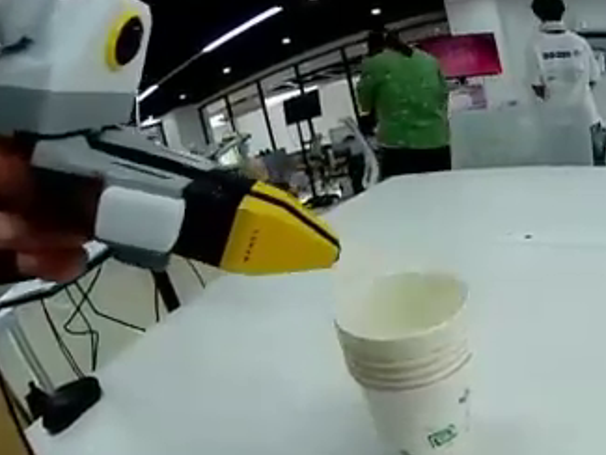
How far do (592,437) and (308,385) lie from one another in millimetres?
243

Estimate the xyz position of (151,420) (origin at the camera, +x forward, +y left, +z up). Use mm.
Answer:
(345, 164, -187)

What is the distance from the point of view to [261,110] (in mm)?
5018

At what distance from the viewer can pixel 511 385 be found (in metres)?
0.250

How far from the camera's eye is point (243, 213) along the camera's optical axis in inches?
5.86

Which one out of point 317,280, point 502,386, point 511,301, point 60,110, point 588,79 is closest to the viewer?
point 60,110

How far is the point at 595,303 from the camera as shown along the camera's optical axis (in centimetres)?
30.6

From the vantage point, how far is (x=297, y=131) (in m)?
4.835

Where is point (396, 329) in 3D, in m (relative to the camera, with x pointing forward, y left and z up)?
(0.222, -0.055, -0.060)

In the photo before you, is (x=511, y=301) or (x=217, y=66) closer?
(x=511, y=301)

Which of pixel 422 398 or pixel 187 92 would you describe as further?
pixel 187 92

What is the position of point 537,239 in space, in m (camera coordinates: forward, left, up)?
(0.488, -0.333, -0.007)

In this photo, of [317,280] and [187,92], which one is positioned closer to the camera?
[317,280]

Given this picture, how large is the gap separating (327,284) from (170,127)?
17.724 feet

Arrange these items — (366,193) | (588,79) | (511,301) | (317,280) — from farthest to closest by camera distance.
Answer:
(588,79) → (366,193) → (317,280) → (511,301)

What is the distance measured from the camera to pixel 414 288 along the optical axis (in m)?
0.227

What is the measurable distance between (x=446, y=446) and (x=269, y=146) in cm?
503.7

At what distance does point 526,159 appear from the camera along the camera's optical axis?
99.5cm

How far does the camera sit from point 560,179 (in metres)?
0.768

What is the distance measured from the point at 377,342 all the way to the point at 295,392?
183mm

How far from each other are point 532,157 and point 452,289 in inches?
39.18

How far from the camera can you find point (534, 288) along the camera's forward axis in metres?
0.372

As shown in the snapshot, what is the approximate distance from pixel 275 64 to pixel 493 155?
4.402m
